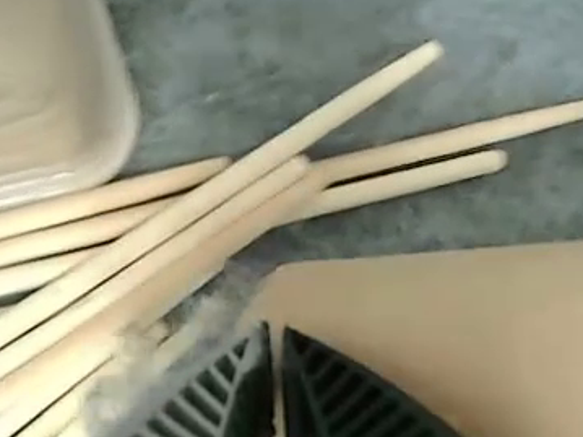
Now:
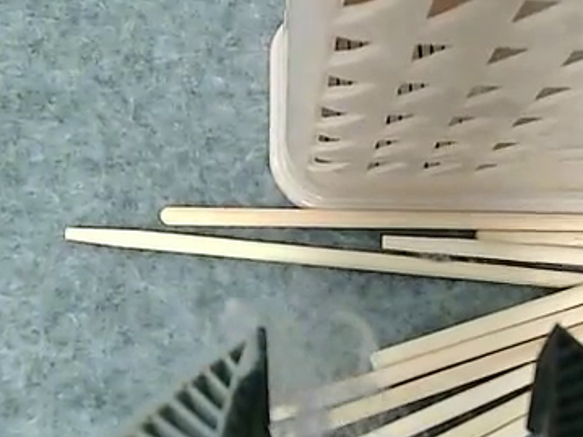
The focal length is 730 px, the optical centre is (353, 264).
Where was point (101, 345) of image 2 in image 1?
out of view
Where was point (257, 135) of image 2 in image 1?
out of view
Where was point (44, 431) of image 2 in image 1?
out of view
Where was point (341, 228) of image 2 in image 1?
out of view
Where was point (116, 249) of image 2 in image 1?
out of view
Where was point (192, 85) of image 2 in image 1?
out of view
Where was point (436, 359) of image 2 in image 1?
out of view
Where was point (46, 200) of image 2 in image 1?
out of view
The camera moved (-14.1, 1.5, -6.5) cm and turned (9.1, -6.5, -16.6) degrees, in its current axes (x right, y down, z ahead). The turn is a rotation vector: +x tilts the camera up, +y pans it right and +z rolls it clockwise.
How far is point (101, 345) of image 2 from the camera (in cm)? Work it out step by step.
In image 1: out of view, so can't triangulate
Depth by eye ≈ 20.4 cm
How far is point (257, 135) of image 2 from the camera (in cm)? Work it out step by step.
In image 1: out of view, so can't triangulate
Depth by eye ≈ 21.8 cm
